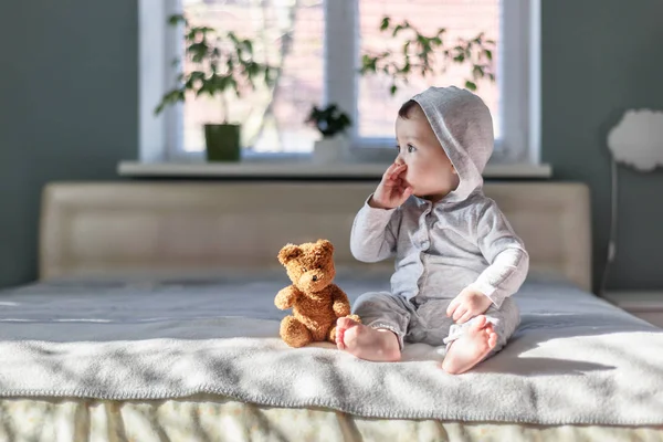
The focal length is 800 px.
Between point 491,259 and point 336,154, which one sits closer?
point 491,259

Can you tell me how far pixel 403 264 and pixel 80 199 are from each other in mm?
1411

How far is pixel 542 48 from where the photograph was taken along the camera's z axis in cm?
285

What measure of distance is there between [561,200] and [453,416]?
5.20ft

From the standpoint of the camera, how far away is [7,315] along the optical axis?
1.87m

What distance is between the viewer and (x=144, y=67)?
9.67ft

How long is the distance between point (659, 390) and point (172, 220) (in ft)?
5.80

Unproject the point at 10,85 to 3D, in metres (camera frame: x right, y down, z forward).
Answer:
(-1.15, -0.49, 2.87)

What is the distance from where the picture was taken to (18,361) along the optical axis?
1369 mm

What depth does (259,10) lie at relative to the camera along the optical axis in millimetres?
3031

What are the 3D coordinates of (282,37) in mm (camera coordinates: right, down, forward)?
(-187, -699, 3035)

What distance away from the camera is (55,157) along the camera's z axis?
9.52 feet

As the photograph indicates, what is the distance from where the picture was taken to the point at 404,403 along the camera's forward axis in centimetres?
125

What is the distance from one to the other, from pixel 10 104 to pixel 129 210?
0.64 m

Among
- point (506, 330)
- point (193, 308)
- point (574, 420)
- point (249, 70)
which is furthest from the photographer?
point (249, 70)

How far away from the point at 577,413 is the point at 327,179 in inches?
70.5

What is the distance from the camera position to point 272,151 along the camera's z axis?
3080 millimetres

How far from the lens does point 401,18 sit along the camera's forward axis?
302 cm

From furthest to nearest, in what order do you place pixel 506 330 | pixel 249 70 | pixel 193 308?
pixel 249 70 > pixel 193 308 > pixel 506 330

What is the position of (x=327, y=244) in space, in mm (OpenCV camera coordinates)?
(-7, 46, 1540)

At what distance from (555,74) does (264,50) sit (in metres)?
1.08

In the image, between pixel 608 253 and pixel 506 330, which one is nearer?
pixel 506 330

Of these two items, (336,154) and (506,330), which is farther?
(336,154)
